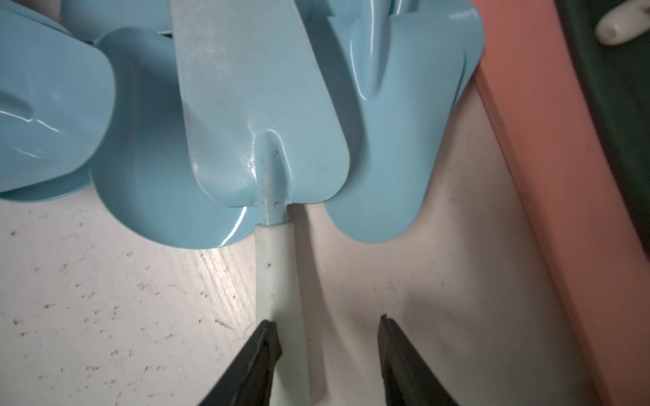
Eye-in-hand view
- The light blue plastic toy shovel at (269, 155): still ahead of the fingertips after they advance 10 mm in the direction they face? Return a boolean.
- True
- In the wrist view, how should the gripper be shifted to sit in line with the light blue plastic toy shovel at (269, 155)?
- Left by 24 mm / up by 61 mm.
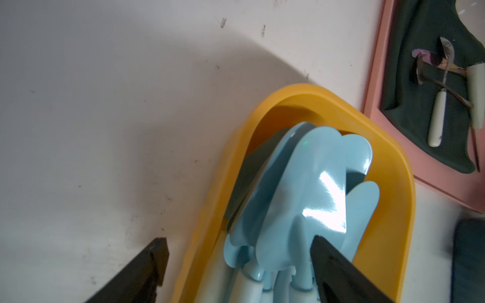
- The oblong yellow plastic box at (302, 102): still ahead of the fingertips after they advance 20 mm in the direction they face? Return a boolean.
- True
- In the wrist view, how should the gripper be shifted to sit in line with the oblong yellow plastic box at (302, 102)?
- Right by 39 mm / up by 63 mm.
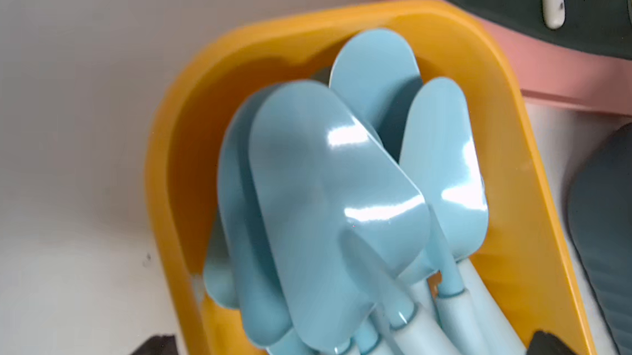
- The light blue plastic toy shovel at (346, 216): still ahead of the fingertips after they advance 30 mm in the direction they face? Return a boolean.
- True
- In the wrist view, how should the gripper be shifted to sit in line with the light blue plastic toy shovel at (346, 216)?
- Left by 2 mm / up by 3 mm.
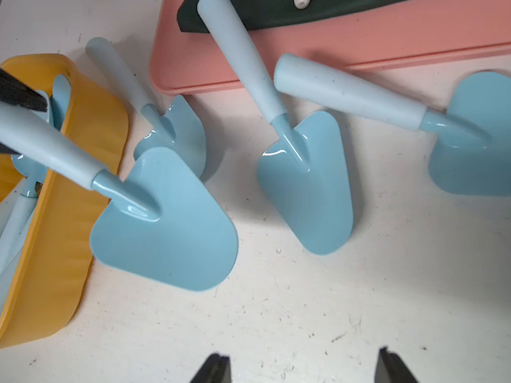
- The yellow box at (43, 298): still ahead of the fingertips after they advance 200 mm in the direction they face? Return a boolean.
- False
